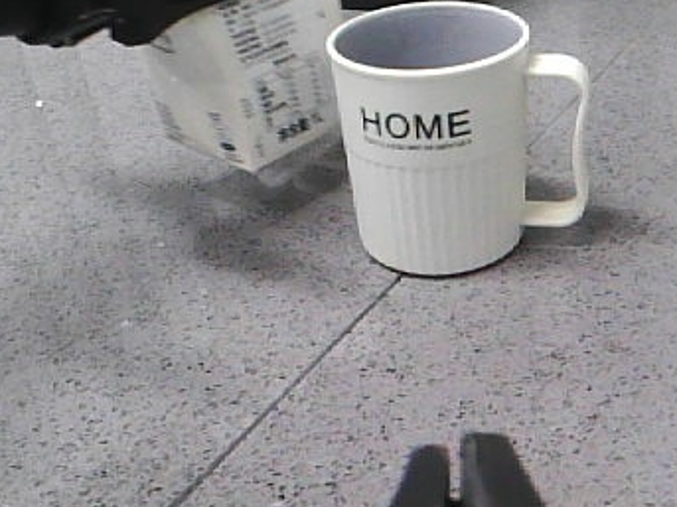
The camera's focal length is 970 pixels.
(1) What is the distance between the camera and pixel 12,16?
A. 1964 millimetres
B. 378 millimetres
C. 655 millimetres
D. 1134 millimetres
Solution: B. 378 millimetres
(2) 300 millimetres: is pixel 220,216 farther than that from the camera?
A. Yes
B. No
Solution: A. Yes
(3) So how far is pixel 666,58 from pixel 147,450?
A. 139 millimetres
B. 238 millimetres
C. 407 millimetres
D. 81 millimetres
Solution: C. 407 millimetres
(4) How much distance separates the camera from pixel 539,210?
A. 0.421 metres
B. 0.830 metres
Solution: A. 0.421 metres
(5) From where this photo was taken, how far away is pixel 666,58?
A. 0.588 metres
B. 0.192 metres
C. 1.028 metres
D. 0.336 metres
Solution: A. 0.588 metres
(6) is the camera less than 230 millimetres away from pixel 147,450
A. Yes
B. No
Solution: B. No
